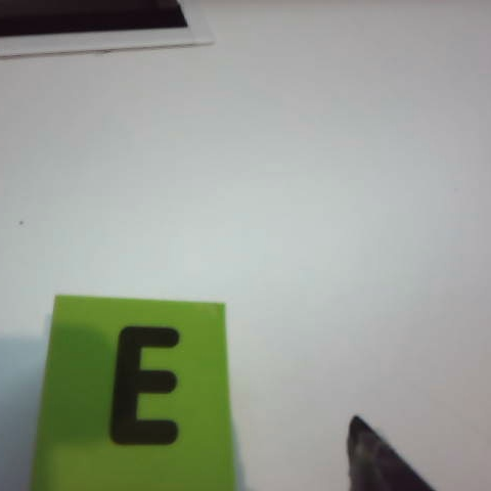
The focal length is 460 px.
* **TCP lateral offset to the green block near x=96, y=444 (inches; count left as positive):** +0.7
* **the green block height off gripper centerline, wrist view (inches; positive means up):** -0.7
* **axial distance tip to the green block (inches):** 0.5
